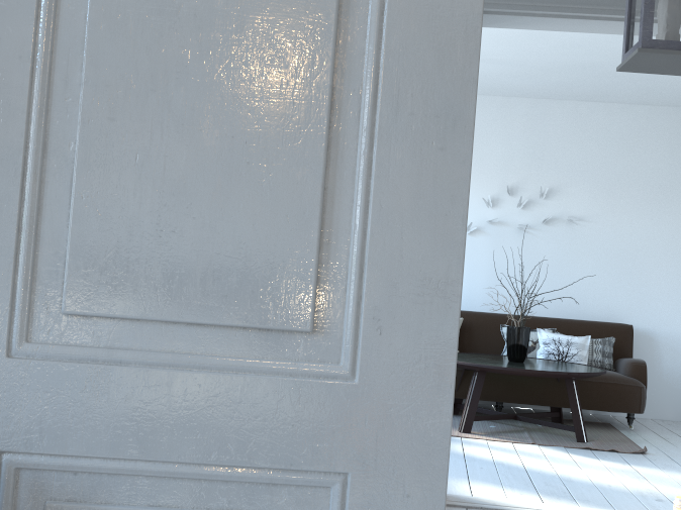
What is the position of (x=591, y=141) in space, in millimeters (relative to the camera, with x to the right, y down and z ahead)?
(2271, -1023, 8062)

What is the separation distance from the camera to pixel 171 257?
3.58 ft

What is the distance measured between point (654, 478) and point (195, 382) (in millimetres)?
4736

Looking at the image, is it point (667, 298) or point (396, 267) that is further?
point (667, 298)

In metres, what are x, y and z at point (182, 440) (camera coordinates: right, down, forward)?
(-0.19, 0.23, 1.09)

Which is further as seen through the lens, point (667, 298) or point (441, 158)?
point (667, 298)

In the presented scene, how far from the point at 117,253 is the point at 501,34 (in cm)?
556

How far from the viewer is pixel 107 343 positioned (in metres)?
1.09

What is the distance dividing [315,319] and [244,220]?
0.49ft

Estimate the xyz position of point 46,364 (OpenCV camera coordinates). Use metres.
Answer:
(-0.35, 0.13, 1.08)

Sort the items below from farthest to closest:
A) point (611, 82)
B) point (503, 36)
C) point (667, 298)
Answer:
point (667, 298), point (611, 82), point (503, 36)

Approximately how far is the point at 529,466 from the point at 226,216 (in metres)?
4.57

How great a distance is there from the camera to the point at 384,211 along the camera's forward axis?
3.63ft

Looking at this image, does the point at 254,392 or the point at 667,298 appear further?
the point at 667,298

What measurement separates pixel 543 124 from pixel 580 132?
344 millimetres

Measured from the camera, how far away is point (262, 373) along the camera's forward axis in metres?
1.10

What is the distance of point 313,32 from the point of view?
3.64ft

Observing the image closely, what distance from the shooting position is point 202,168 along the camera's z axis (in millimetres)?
1097

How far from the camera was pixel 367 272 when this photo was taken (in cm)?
110

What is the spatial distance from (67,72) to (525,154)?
289 inches

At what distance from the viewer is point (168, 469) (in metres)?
1.09

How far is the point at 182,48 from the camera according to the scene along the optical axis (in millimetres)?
1100

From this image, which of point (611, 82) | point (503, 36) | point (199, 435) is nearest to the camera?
point (199, 435)
